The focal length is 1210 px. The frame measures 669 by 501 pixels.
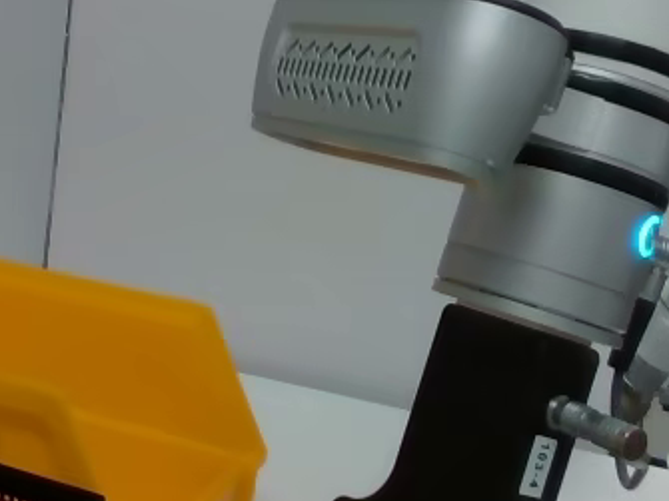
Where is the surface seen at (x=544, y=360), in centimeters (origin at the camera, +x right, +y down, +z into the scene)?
(5.5, 2.9, 33.4)

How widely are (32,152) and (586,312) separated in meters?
0.56

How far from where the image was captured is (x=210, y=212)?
83.7cm

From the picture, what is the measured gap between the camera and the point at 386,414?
0.79 m

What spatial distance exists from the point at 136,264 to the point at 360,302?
0.531 ft

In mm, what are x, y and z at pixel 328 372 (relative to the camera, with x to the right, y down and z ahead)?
(-4, 84, 842)

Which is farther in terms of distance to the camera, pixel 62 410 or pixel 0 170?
pixel 0 170

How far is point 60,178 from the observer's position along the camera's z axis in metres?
0.85

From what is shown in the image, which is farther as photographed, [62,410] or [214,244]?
[214,244]

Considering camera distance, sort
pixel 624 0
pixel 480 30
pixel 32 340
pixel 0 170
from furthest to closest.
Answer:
1. pixel 0 170
2. pixel 32 340
3. pixel 624 0
4. pixel 480 30

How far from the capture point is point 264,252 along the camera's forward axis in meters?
0.83

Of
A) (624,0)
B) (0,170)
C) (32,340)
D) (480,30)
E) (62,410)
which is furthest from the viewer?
(0,170)

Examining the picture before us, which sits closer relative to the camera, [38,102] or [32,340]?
[32,340]

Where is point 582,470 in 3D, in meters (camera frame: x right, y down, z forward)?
(0.145, 0.130, 0.748)

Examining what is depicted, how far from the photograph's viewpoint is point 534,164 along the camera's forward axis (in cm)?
33.3

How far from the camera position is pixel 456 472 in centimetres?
34.3

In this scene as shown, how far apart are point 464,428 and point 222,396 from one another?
7.97 inches

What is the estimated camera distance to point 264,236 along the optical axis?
83.2 cm

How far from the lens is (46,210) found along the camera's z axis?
2.803 ft

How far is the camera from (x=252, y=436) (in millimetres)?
527

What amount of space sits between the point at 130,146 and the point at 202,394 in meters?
0.35

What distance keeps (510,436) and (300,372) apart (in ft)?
1.69

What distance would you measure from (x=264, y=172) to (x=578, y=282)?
0.51m
